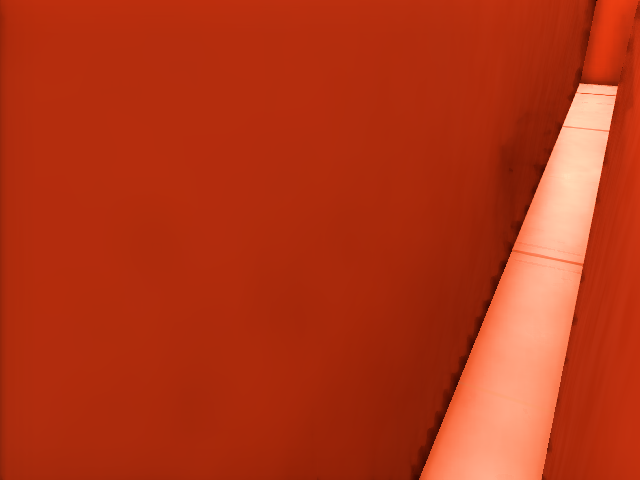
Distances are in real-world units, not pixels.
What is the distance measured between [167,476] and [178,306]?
1.88 inches

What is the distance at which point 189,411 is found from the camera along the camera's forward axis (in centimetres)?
14.1

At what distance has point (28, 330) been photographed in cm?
9.3

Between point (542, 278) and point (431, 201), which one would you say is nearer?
point (431, 201)

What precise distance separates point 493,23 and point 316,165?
26.2 centimetres

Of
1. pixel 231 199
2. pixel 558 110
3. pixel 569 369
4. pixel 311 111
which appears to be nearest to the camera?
pixel 231 199

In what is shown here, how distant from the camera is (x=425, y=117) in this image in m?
0.274

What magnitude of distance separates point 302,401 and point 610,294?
0.451 ft

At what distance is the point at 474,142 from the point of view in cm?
39.7

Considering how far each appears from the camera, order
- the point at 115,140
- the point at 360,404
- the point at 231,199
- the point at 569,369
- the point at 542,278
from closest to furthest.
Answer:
the point at 115,140
the point at 231,199
the point at 360,404
the point at 569,369
the point at 542,278

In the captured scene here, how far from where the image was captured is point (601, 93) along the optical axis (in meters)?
1.457

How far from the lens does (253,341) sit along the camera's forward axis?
6.46 inches

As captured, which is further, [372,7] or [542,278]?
[542,278]

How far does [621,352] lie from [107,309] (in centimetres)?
13.6

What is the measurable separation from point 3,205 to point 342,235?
5.45 inches

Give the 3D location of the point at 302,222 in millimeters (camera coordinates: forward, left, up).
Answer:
(177, 6, 6)

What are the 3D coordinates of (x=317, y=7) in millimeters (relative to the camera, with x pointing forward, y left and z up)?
(157, 1, 69)

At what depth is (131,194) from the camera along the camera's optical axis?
0.108 m

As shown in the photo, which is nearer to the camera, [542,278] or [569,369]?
[569,369]

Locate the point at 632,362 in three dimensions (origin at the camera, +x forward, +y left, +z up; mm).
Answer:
(125, -75, -29)

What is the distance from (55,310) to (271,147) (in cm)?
7.5

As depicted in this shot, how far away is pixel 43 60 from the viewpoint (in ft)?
0.279

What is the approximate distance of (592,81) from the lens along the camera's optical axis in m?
1.531
